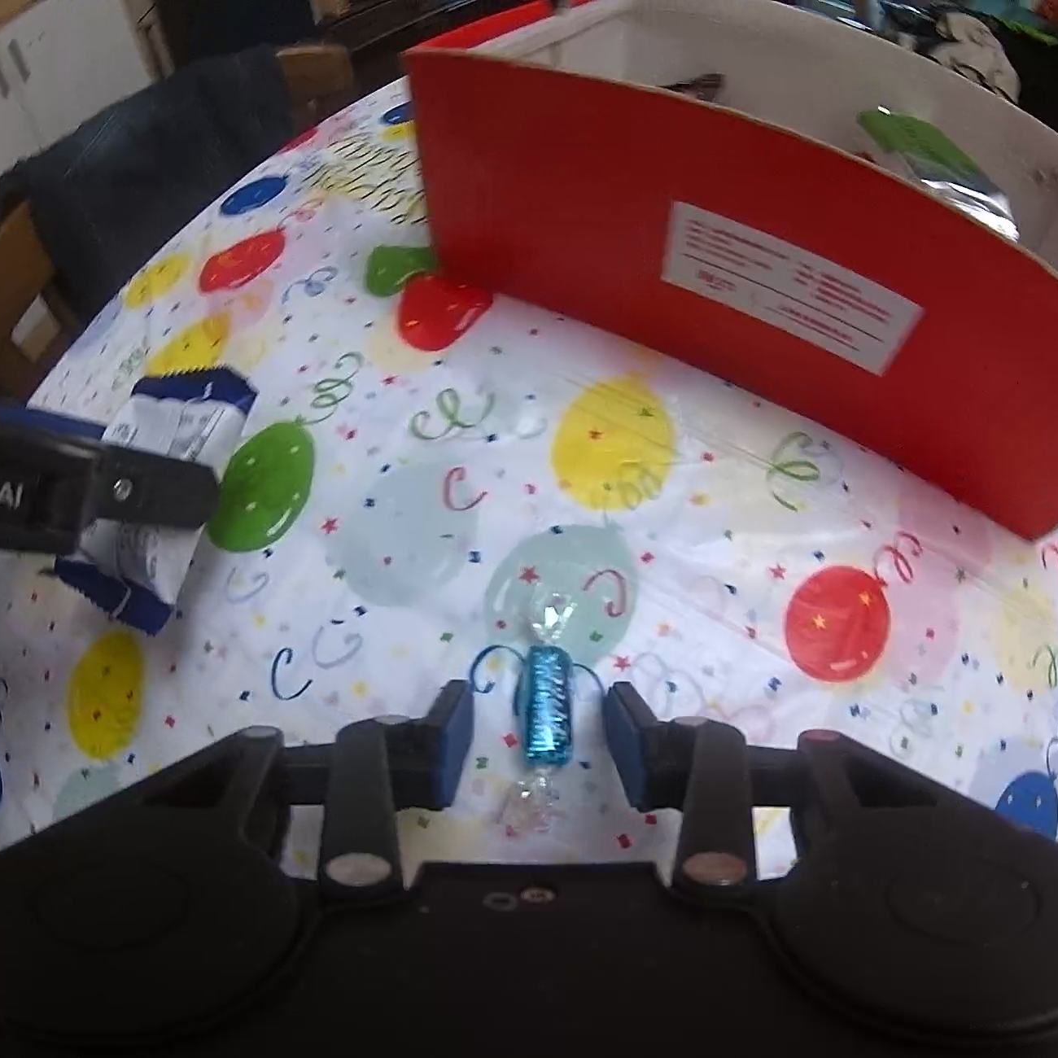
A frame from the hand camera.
longest side of the blue foil candy (cm) = 3.4
width of the blue foil candy (cm) = 1.6
depth reading for the blue foil candy (cm) = 16.6
